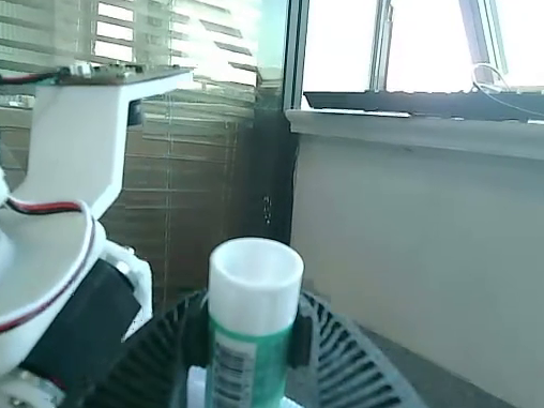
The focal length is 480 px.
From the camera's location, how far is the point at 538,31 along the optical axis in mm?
808

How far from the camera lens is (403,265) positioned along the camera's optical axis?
56.4 cm

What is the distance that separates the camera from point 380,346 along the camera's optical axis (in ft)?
1.85

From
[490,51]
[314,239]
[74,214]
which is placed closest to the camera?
[74,214]

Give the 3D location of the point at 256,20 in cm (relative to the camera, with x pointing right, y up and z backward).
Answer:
(-2.2, 25.8, -68.6)

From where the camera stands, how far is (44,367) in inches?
4.89

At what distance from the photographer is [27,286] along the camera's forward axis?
0.12 meters

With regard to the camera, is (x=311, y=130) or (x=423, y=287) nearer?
(x=423, y=287)

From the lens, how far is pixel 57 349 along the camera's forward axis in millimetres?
127

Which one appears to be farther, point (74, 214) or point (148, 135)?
point (148, 135)

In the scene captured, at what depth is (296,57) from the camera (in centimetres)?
70.2

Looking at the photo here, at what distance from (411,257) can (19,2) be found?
20.62 inches

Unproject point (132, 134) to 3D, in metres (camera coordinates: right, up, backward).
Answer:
(-0.179, 0.089, -0.622)

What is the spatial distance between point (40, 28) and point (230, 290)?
561 millimetres

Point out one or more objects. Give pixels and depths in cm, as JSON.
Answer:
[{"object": "green glue stick", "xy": [246, 364], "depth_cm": 11.0}]

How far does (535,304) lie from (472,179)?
130 mm

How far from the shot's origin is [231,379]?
113 mm

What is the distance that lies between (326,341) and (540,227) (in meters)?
0.40
